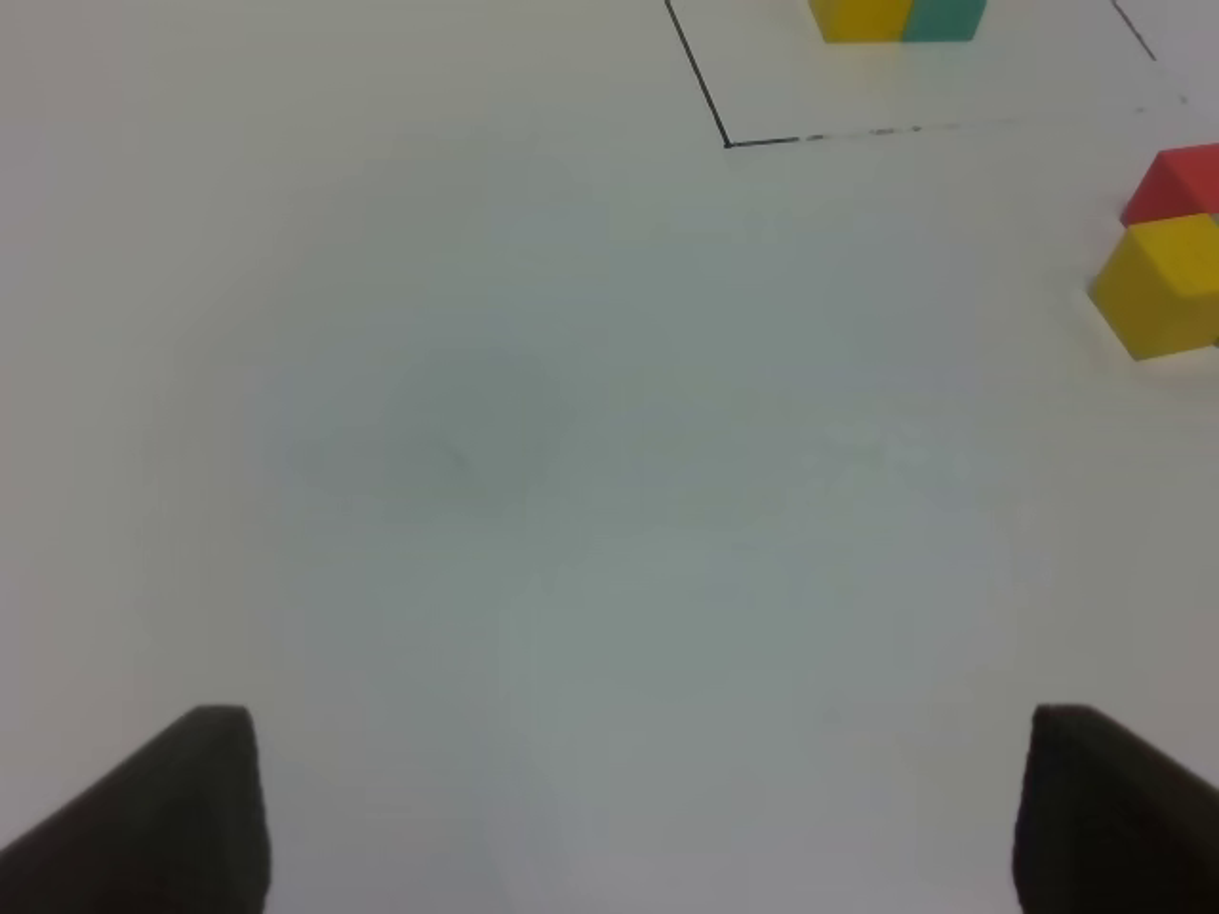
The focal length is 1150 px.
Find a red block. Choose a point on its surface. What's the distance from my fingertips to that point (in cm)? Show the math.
Where the fingertips would meet: pixel (651, 747), depth ≈ 12.4 cm
Red block: pixel (1178, 185), depth ≈ 46.6 cm
Forward = object depth − fingertip depth = 46.6 − 12.4 = 34.2 cm
Right of the fingertips ≈ 21.9 cm
Down from the fingertips ≈ -14.2 cm
Distance = √(forward² + right² + down²) = √(34.2² + 21.9² + (-14.2)²) = 43.0 cm
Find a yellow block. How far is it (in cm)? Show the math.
Position in the image: (1157, 286)
Opposite edges: (1155, 221), (1155, 355)
Apparent size = 355 − 221 = 134 px
Physical size ≈ 5.1 cm
Depth = focal length × physical size ÷ apparent size = 1150 × 5.1 ÷ 134 = 43.8 cm
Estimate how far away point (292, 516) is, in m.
0.384
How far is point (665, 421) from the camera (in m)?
0.422
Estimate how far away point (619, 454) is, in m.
0.412
